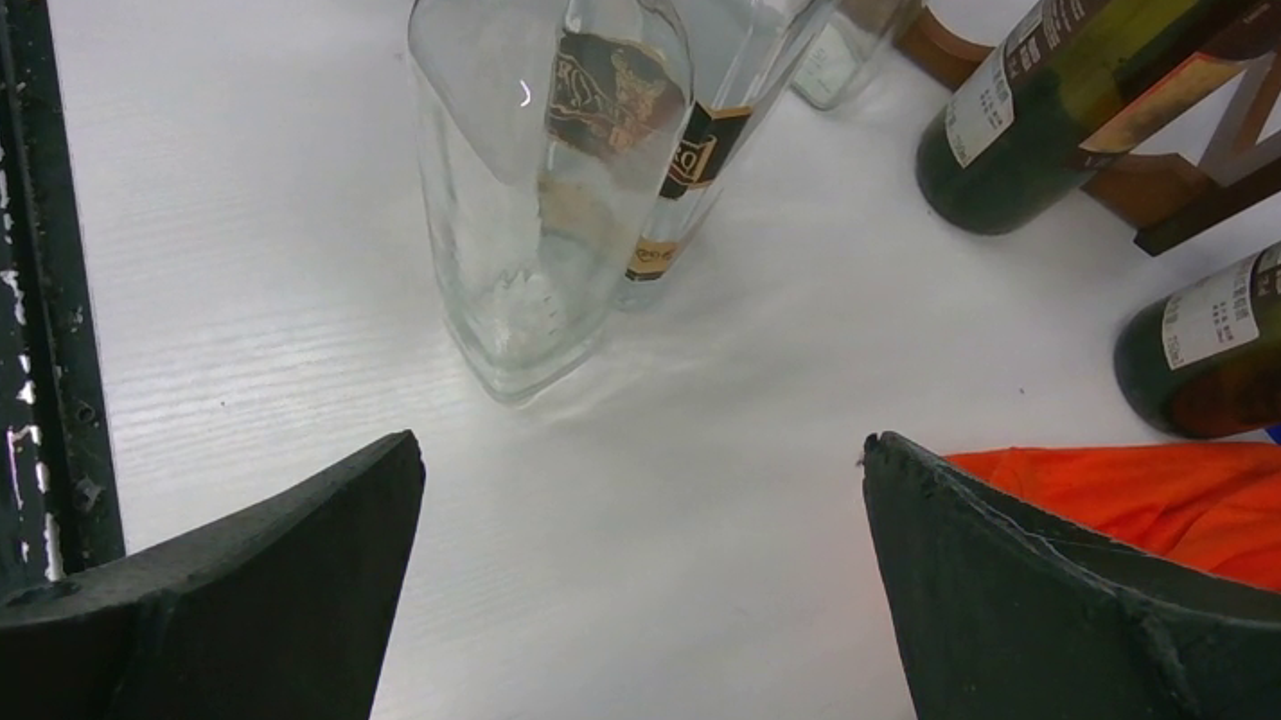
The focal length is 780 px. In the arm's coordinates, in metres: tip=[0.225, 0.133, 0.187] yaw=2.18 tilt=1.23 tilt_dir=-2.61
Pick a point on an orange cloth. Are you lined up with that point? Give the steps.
Orange cloth: pixel (1278, 519)
Going straight down, the gripper lands at: (548, 543)
Offset right in the image ≈ 0.306 m
Offset up in the image ≈ 0.009 m
Image right, in the arm's axes = (cos(yaw), sin(yaw)) = (cos(2.18), sin(2.18)) = (-0.572, 0.820)
Image up, in the arm's axes = (-sin(yaw), cos(yaw)) = (-0.820, -0.572)
Move = offset right × image right + offset up × image up = 0.306 × (-0.572, 0.820) + 0.009 × (-0.820, -0.572) = (-0.182, 0.246) m
New position = tip + move = (0.225, 0.133) + (-0.182, 0.246) = (0.043, 0.379) m
Length of the move = √((-0.182)² + 0.246²) = 0.306 m
Lined up (within 0.02 m)? 0.306 ≥ 0.02, so no
